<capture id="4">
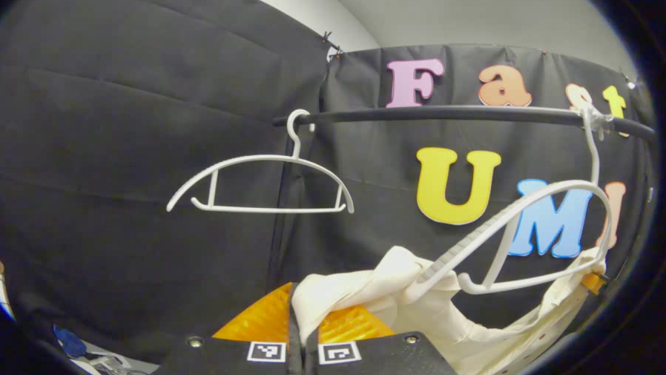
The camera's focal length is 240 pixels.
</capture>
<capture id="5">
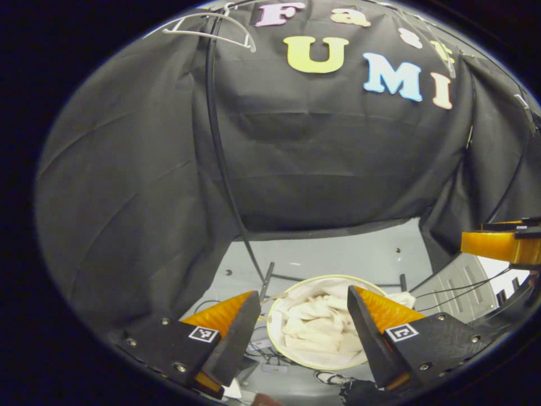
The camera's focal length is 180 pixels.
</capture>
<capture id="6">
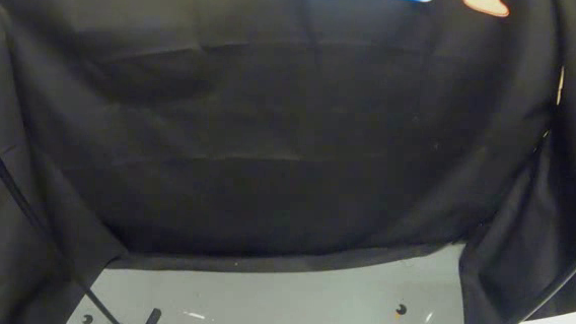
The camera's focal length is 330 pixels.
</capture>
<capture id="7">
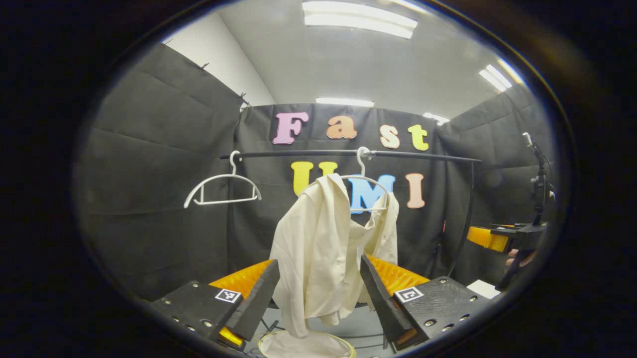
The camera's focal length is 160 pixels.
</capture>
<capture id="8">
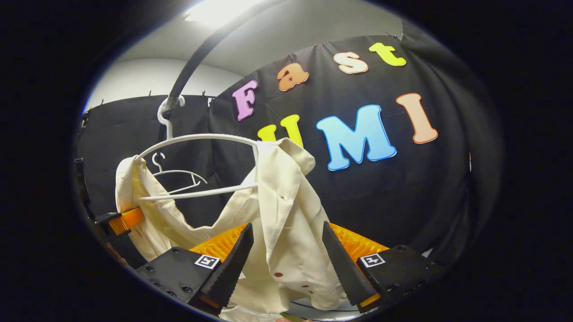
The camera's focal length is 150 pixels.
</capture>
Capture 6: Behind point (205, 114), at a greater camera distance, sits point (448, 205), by 27.7cm.
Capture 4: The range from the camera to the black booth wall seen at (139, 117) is 57.2cm.
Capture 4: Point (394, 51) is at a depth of 103.0cm.
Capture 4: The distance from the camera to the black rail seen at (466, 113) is 24.0cm.
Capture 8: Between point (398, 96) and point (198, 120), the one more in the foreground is point (398, 96).
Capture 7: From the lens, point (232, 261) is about 100.3cm away.
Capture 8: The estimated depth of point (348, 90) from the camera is 60.3cm.
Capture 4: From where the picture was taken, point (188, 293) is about 75.7cm away.
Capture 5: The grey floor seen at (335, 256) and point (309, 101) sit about 102.1cm from each other.
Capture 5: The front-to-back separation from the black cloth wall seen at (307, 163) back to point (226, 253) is 33.0cm.
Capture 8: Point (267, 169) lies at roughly 16.7cm from the camera.
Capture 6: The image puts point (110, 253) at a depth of 110.8cm.
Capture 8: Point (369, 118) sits 57.3cm from the camera.
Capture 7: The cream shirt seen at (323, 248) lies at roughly 33.8cm from the camera.
